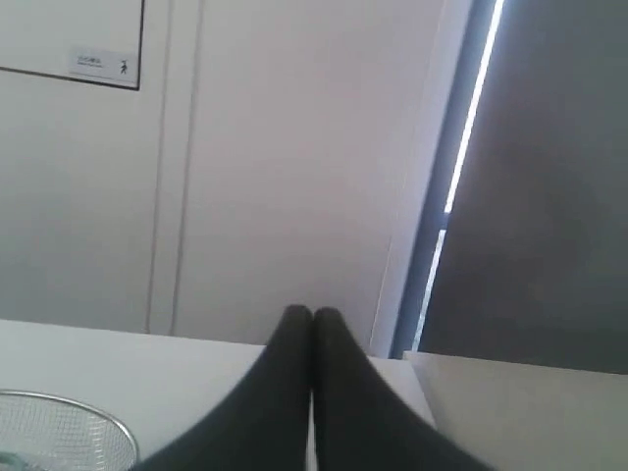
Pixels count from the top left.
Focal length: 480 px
**what depth is the bright strip @ (475, 106) at
Use meters.**
Around 1.098 metres.

**Answer this for the image: the spot at (359, 431) closer to the camera than the spot at (58, 289)? Yes or no?**
Yes.

**Now find how far the bright strip @ (475, 106) is from the spot at (58, 289). Use meters.**
It's about 1.135 metres.

**Estimate the distance from the camera to the spot at (39, 96). Use meters.**
Around 1.147 metres.

**Compute the depth of the spot at (556, 346) in camera coordinates. Use meters.**
Estimated at 1.258 metres.

**Would you say the spot at (252, 270) is behind the spot at (510, 129), depth-wise, from the camera's view? Yes or no?**
Yes.

**Checking: how far is the spot at (73, 96) from my camera right now, in meters?**
Roughly 1.149 metres.

